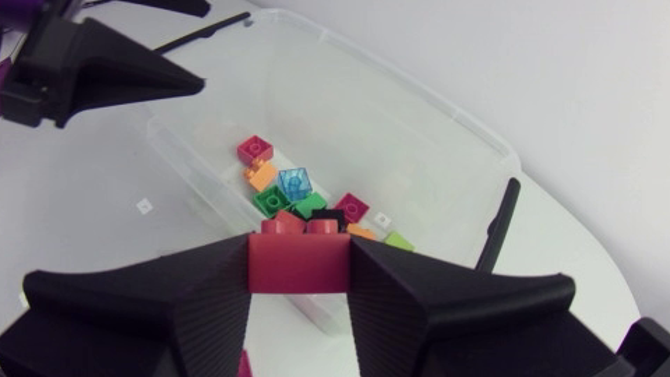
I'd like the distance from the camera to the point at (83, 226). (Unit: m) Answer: 0.28 metres
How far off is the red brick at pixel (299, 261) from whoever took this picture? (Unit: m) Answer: 0.10 metres
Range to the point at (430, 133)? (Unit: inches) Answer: 11 inches
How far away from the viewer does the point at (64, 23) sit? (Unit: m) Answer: 0.08 metres
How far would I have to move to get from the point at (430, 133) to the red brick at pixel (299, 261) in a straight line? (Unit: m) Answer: 0.21 metres
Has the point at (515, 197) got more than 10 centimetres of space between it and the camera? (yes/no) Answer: Yes
